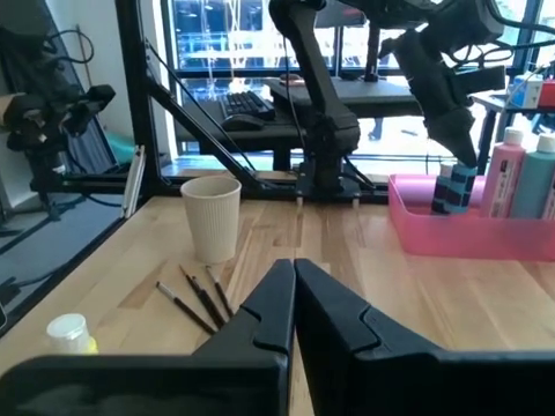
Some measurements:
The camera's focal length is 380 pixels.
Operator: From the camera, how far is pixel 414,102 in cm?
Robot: 105.8cm
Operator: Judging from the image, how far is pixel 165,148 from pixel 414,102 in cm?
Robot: 69.5cm
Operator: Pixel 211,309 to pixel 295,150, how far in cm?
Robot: 67.2cm
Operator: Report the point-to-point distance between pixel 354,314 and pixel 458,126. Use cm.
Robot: 49.4cm
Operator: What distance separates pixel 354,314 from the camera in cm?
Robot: 7.0cm
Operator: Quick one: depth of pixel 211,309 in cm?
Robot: 43.8cm
